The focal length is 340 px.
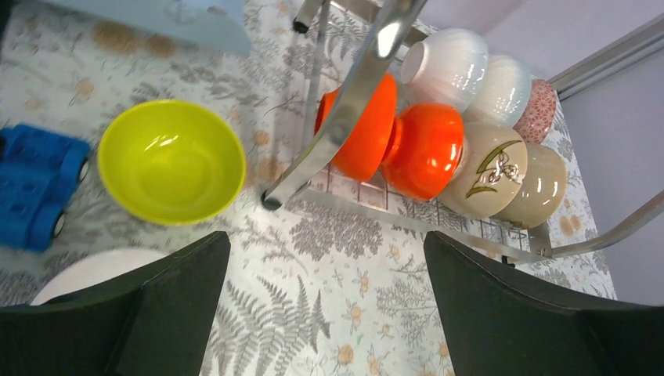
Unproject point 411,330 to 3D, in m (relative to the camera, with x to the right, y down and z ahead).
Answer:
(0.092, 0.164, 0.396)

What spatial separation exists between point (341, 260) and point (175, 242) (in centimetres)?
17.3

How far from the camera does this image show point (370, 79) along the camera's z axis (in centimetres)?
21.3

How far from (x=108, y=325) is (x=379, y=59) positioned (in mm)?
187

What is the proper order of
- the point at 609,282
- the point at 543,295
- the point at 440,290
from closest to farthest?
the point at 543,295 < the point at 440,290 < the point at 609,282

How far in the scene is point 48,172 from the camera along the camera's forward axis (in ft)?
0.825

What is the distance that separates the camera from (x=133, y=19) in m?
0.271

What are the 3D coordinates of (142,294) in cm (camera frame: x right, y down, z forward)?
(-4.6, 2.5, 8.0)

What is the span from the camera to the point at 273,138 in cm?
39.0

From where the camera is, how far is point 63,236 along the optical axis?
269 mm

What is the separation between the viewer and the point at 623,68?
2.382 ft

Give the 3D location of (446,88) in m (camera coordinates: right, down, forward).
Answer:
(0.127, -0.115, 0.375)

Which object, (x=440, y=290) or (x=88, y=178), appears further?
(x=88, y=178)

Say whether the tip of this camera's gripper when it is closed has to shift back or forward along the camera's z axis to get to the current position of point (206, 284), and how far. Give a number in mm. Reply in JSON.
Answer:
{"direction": "back", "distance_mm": 29}

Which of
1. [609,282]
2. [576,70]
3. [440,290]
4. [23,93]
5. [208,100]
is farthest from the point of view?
[576,70]

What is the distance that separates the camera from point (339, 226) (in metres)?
0.394

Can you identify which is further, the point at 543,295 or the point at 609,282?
the point at 609,282

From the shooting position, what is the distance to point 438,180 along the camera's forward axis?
1.094ft

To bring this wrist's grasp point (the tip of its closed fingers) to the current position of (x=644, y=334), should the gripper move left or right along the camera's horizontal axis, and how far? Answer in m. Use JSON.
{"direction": "right", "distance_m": 0.047}

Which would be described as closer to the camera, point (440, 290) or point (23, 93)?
point (440, 290)

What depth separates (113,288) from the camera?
8.2cm

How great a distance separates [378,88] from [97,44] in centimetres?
28.1

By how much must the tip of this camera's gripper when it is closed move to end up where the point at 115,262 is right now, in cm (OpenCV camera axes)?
(-15.5, 3.2, 9.2)

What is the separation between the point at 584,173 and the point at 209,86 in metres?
0.824

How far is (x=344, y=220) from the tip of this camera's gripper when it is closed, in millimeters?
252

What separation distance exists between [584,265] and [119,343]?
2.457 feet

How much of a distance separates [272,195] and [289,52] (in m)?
0.215
